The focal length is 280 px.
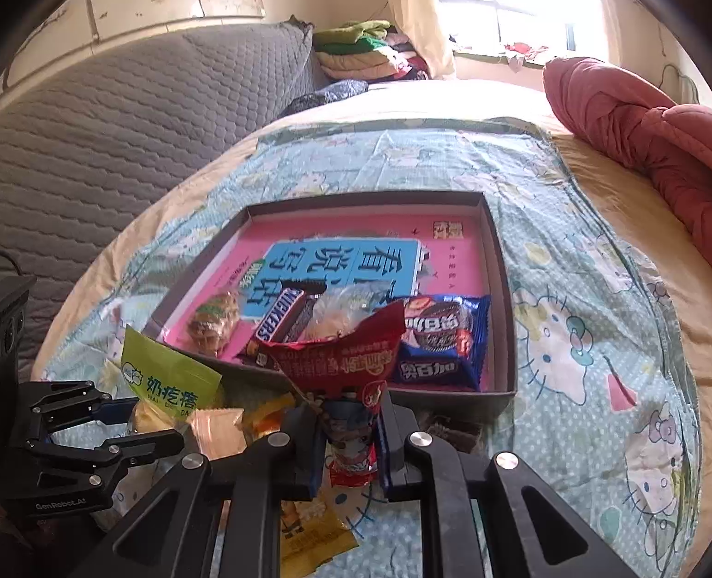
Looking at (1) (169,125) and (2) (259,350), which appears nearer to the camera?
(2) (259,350)

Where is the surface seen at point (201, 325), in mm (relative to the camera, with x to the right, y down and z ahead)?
(-126, 28, 205)

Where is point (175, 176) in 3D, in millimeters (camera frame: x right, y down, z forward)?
(-515, -338, 650)

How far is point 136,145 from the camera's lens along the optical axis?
517mm

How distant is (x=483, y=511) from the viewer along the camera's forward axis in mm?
58

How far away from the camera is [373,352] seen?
0.231 feet

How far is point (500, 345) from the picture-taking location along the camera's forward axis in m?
0.158

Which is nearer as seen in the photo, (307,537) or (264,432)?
(307,537)

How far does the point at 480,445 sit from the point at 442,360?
0.057 m

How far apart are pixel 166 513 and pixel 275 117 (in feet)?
4.309

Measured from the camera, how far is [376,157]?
1.508 ft

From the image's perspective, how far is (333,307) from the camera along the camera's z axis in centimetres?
18.4

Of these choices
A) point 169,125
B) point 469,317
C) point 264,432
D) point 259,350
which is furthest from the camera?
point 169,125

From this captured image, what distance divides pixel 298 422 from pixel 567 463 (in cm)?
15.4

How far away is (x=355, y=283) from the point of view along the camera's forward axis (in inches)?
9.64

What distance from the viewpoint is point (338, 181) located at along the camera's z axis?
0.419 meters

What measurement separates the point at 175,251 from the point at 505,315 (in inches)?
16.36
